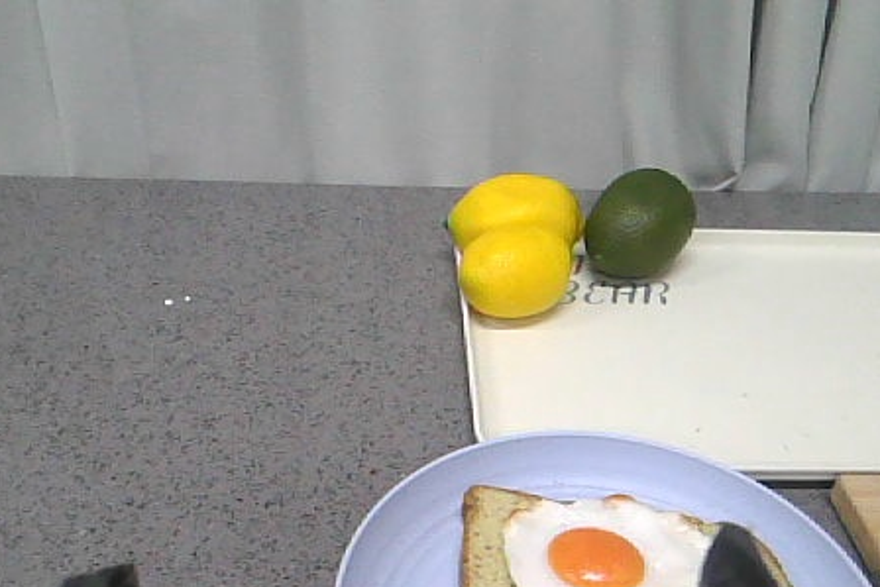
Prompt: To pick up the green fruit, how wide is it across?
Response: approx. 2.8 in

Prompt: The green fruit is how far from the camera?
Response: approx. 24.3 in

